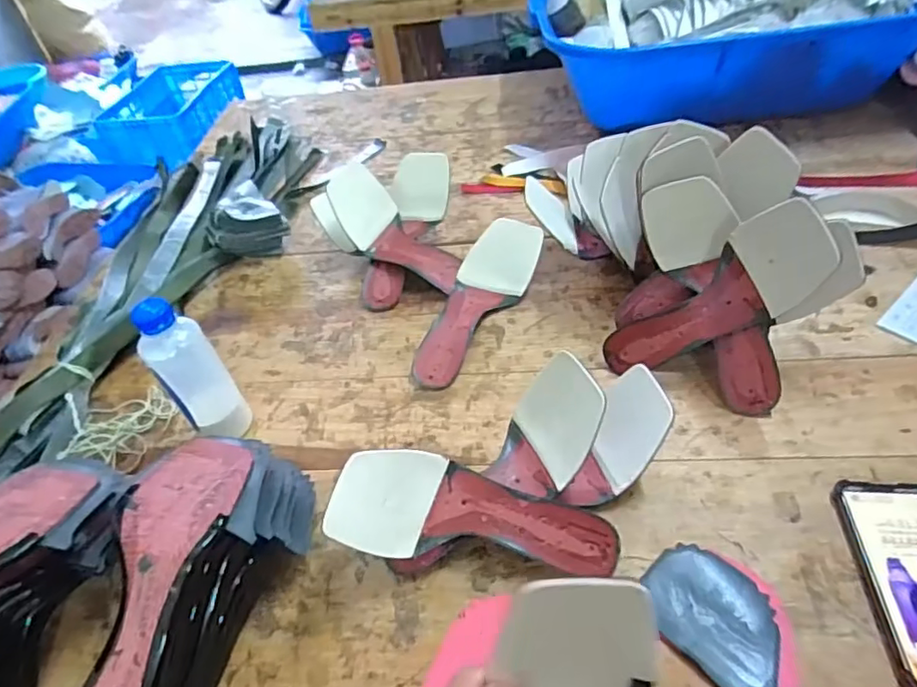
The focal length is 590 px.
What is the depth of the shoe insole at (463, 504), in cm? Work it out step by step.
Edges: (340, 471), (612, 573)
Real size ≈ 24.0 cm
Apparent size = √((612 - 340)² + (573 - 471)²) = 290 px
Depth = focal length × real size / apparent size = 590 × 24.0 / 290 = 48.8 cm
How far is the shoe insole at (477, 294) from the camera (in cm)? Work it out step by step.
Edges: (521, 221), (436, 389)
Real size ≈ 22.5 cm
Apparent size = √((521 - 436)² + (389 - 221)²) = 188 px
Depth = focal length × real size / apparent size = 590 × 22.5 / 188 = 70.6 cm
